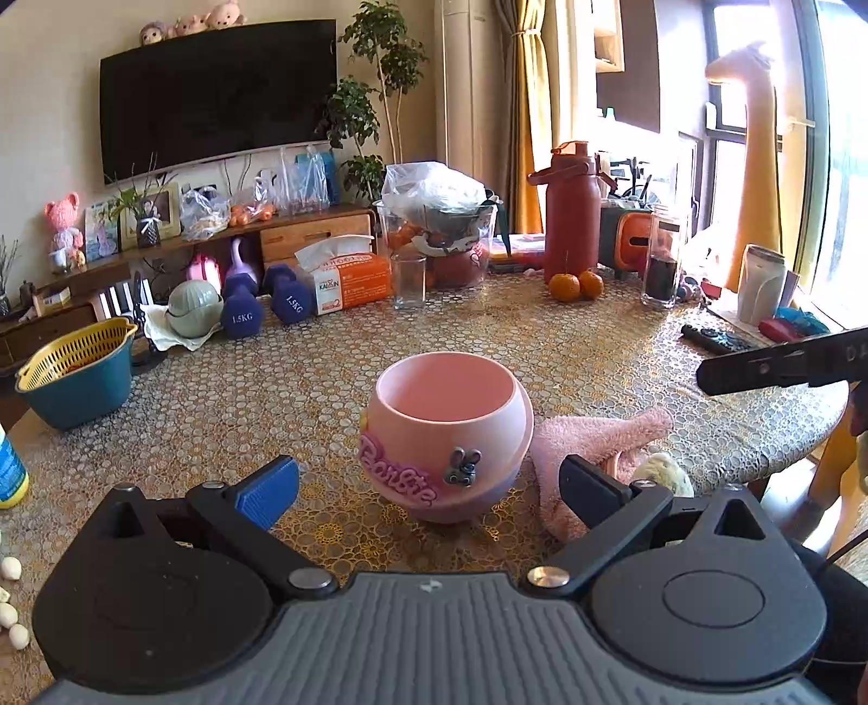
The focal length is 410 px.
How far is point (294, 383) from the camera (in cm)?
44.4
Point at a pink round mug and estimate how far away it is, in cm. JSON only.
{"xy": [447, 434], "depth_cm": 20.6}
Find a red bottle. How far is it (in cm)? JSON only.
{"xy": [572, 216], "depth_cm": 64.3}
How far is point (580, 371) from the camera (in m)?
0.450
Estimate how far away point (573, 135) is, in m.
1.644
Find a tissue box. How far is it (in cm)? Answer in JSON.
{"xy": [347, 282], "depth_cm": 61.4}
